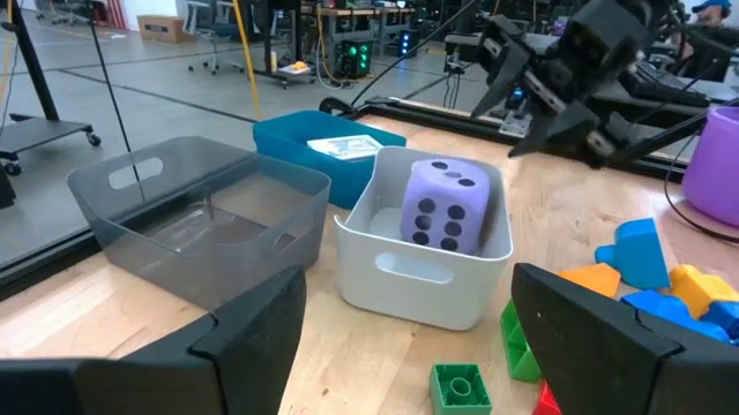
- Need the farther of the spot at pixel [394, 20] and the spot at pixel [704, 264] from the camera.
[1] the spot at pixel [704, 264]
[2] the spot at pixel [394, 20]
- 2
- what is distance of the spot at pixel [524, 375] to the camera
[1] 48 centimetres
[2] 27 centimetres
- 2
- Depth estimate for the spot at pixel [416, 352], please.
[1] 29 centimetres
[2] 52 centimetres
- 1
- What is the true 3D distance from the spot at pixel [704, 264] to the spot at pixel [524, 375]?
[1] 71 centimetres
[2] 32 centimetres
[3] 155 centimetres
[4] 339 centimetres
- 2
